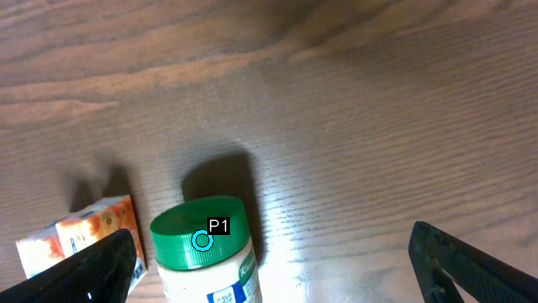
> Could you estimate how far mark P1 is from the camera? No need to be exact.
It's roughly 16 centimetres from the lens.
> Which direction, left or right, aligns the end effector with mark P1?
That's left.
